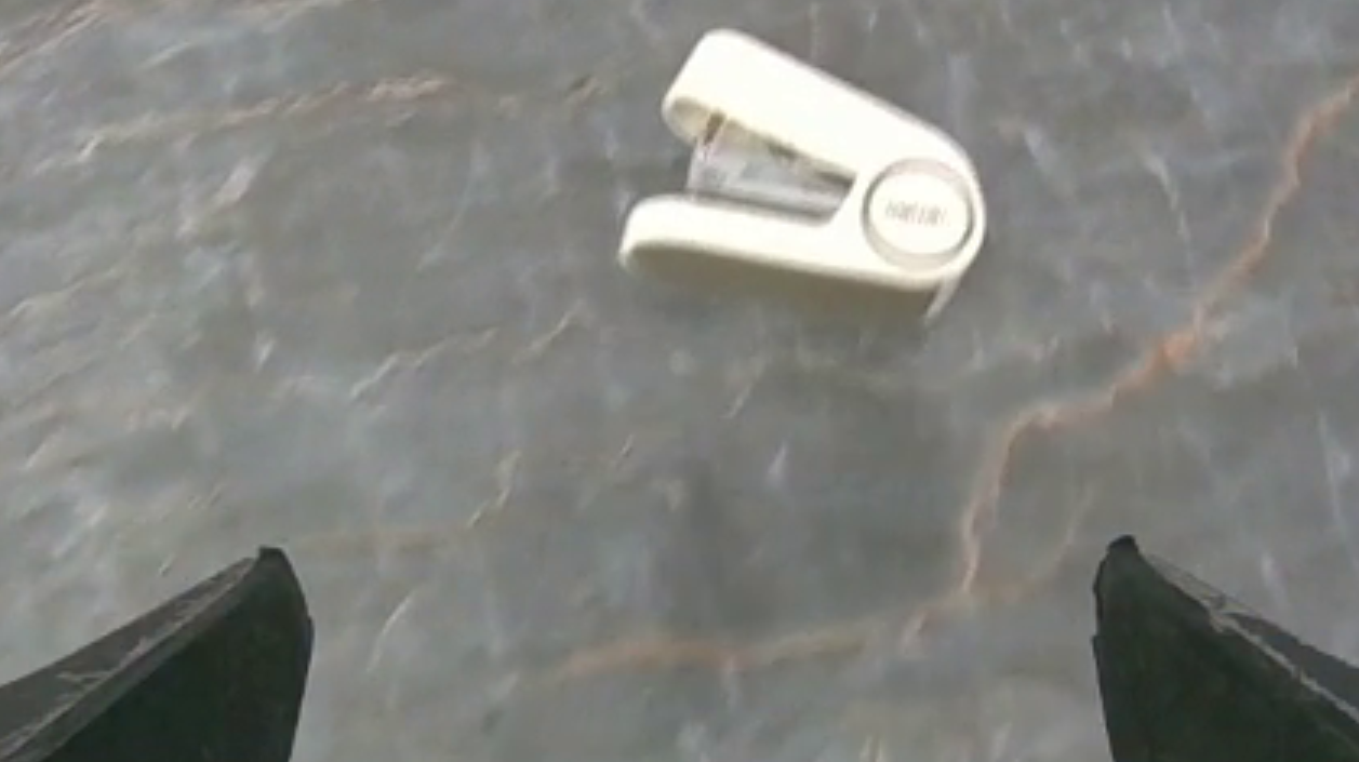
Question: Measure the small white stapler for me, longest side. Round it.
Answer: 6 centimeters

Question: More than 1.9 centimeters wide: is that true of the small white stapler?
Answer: yes

